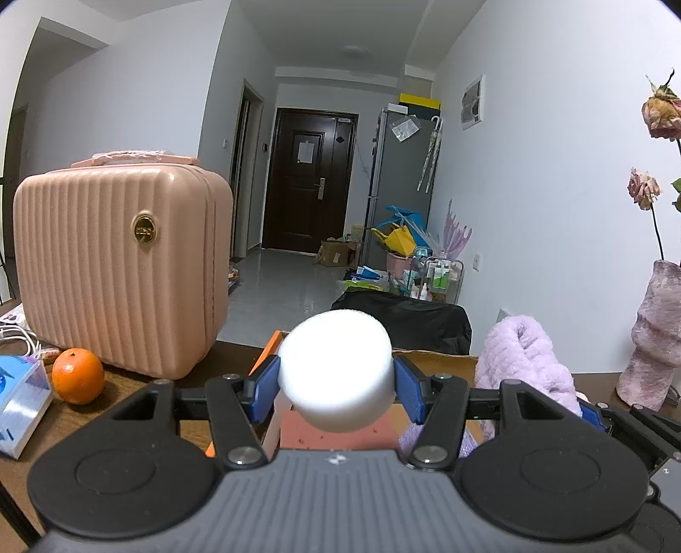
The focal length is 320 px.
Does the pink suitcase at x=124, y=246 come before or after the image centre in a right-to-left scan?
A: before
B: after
B
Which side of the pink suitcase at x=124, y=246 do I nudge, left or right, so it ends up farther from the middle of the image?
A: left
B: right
B
